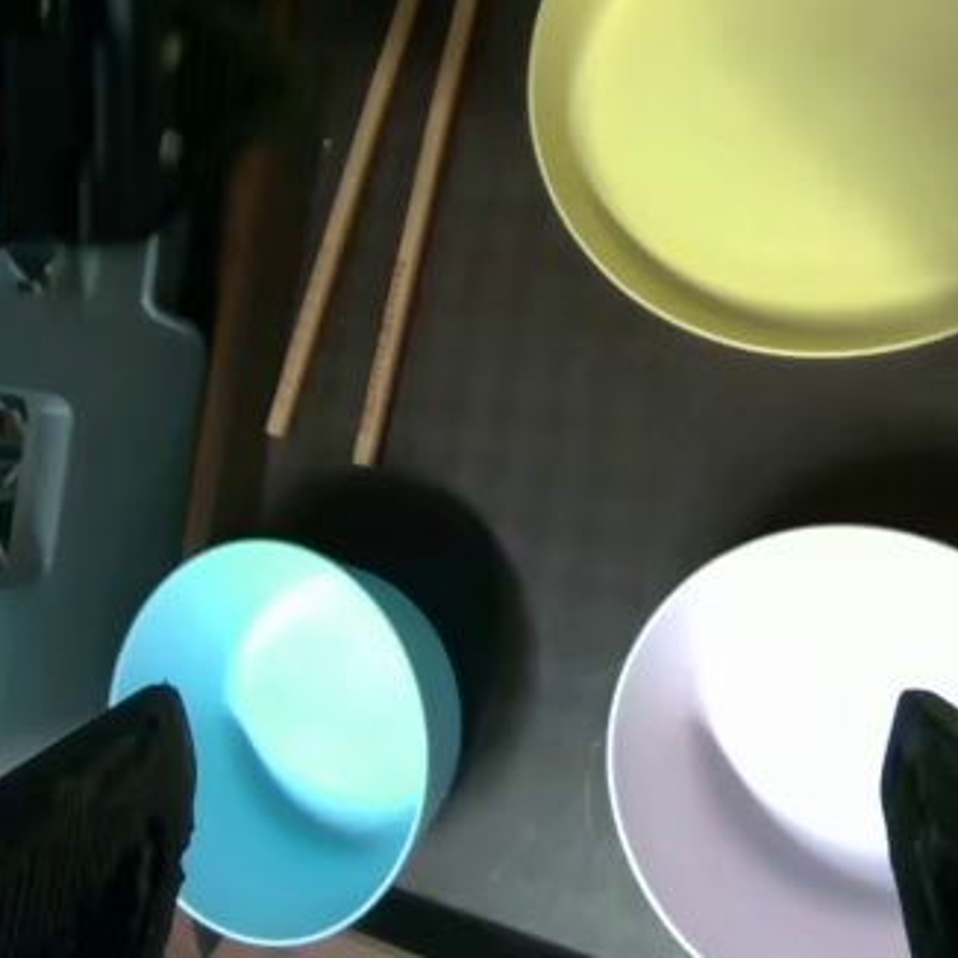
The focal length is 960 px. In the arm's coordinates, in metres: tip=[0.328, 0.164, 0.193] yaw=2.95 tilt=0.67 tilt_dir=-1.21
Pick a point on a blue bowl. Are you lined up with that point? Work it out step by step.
Blue bowl: pixel (304, 739)
Going straight down, the gripper lands at: (791, 630)
Error right in the picture ≈ -0.167 m
Error up in the picture ≈ -0.044 m
Picture right, in the arm's axes = (cos(yaw), sin(yaw)) = (cos(2.95), sin(2.95)) = (-0.982, 0.190)
Picture up, in the arm's axes = (-sin(yaw), cos(yaw)) = (-0.190, -0.982)
Move = error right * picture right + error up * picture up = -0.167 * (-0.982, 0.190) + (-0.044) * (-0.190, -0.982) = (0.172, 0.011) m
New position = tip + move = (0.328, 0.164) + (0.172, 0.011) = (0.500, 0.175) m
Distance to move = sqrt(0.172^2 + 0.011^2) = 0.172 m
Lined up (within 0.02 m)? 0.172 >= 0.02, so no
